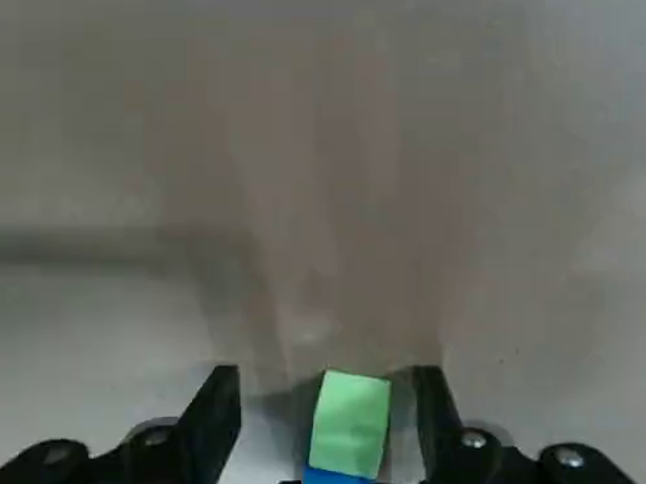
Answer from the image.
Measure how far the green cube @ x=353, y=421 and the spot at pixel x=290, y=49 are from each other. In cm, please.
=> 10.0
From this vantage point, how far off is the green cube @ x=353, y=421? In cm, please.
=> 14.3
Length of the straight line joining the spot at pixel x=626, y=117 and the spot at pixel x=553, y=243? In cm, please.
=> 3.6
In this picture, how far from the camera is the spot at pixel x=290, y=49? In cm, please.
=> 12.4
